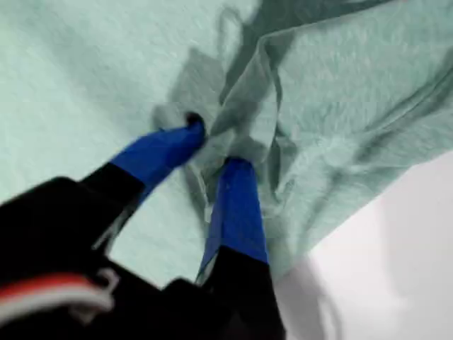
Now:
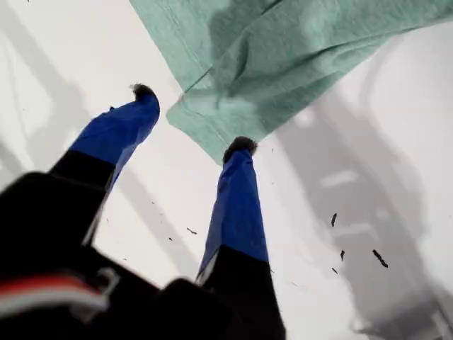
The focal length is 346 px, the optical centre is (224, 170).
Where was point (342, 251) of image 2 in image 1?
out of view
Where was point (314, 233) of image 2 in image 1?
out of view
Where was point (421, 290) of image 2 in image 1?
out of view
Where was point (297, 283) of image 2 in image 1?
out of view
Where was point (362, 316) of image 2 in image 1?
out of view
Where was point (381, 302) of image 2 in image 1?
out of view
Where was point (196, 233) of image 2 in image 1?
out of view
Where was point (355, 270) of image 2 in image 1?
out of view
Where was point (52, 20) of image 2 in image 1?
out of view
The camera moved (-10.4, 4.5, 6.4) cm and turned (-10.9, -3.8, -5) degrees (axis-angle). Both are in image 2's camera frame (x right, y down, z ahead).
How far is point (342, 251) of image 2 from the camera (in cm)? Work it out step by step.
Same point in image 1: out of view, so can't triangulate
Estimated depth: about 24.7 cm
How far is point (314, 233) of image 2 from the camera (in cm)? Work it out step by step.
Same point in image 1: out of view, so can't triangulate
Estimated depth: about 25.1 cm
